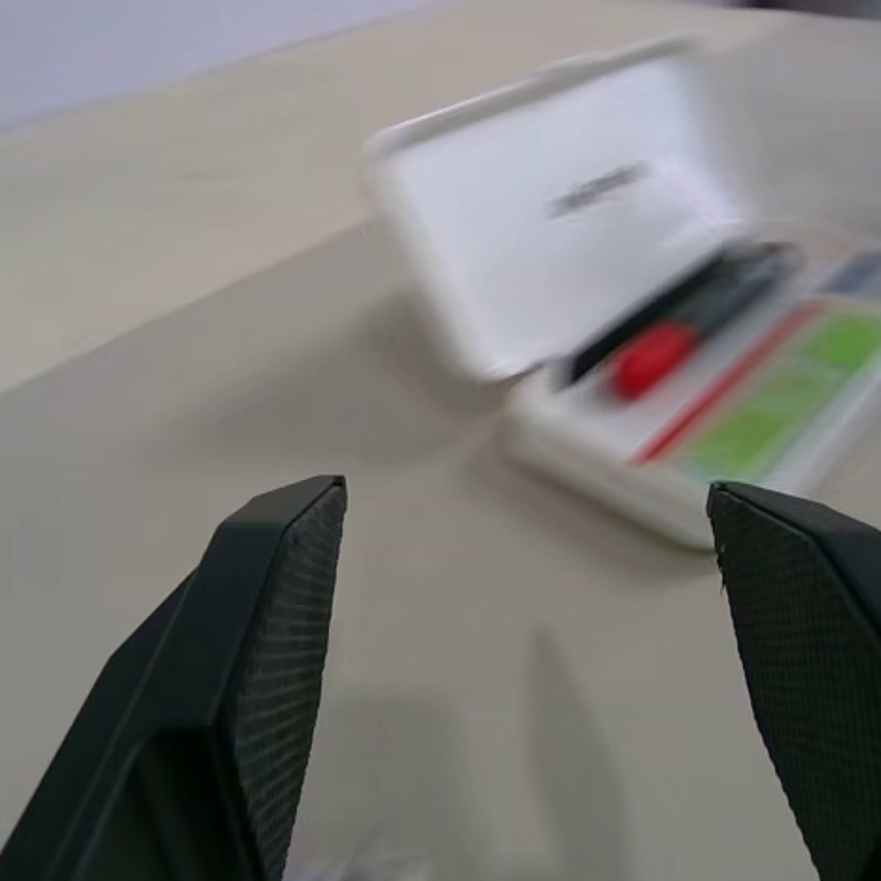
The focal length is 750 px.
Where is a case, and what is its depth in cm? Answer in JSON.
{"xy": [545, 203], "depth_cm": 26.8}
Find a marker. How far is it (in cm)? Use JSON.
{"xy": [658, 350], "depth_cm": 25.6}
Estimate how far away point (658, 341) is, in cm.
26.0
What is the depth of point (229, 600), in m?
0.067
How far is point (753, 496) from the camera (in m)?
0.093
